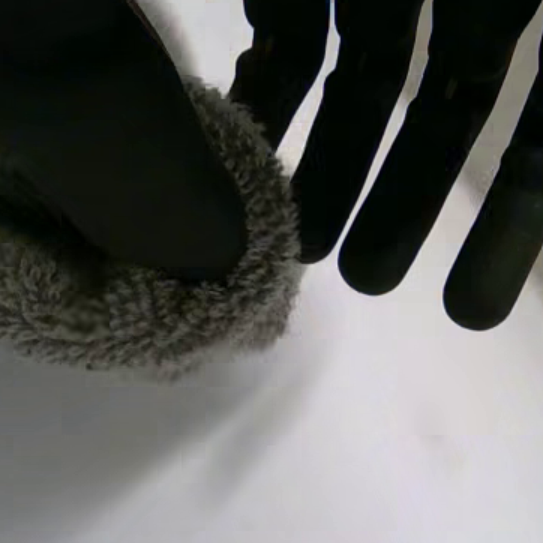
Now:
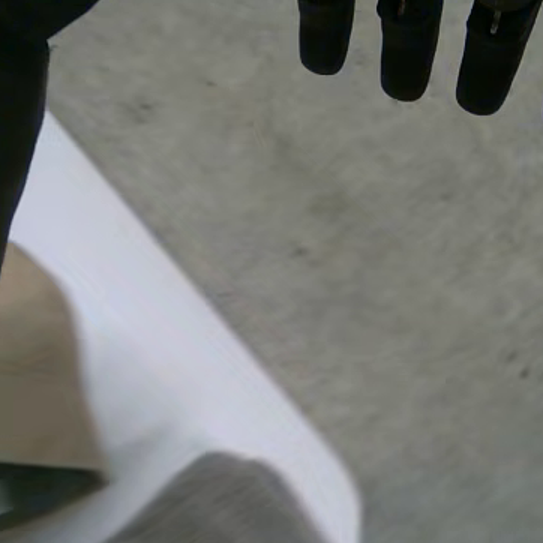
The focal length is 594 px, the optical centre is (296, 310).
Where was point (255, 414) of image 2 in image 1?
out of view
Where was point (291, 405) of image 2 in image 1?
out of view
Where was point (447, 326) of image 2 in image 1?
out of view
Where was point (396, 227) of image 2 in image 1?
out of view
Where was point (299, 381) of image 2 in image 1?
out of view
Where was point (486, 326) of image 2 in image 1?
out of view
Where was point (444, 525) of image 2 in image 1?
out of view
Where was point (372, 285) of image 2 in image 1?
out of view
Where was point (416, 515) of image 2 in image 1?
out of view
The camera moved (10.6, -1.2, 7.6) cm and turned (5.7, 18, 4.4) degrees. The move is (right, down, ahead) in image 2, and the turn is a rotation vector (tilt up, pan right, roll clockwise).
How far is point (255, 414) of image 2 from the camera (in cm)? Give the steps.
Match in image 1: out of view, so can't triangulate
Depth ≈ 53.1 cm
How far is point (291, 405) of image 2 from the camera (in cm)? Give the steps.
Match in image 1: out of view, so can't triangulate
Depth ≈ 61.9 cm
